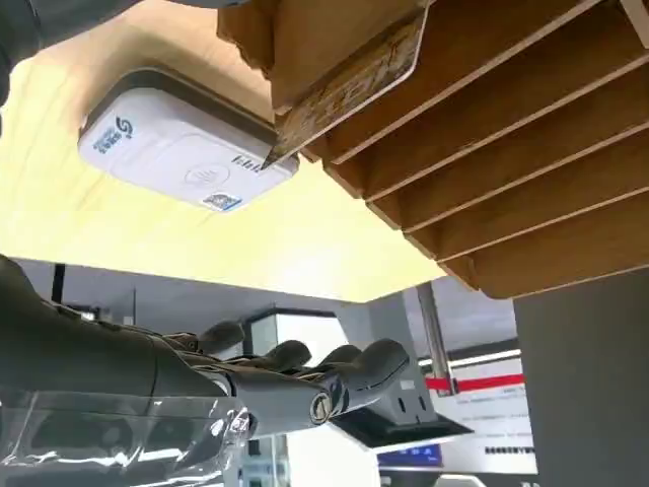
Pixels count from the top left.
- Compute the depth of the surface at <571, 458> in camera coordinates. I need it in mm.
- That's 268 millimeters.
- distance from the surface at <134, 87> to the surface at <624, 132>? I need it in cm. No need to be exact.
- The distance is about 21 centimeters.
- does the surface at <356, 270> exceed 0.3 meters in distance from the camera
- yes
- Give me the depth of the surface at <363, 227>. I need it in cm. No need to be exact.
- The camera is 48 centimeters from the surface at <363, 227>.
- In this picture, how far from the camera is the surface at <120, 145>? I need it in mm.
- It's 243 millimeters away.
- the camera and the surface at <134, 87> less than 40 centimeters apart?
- yes
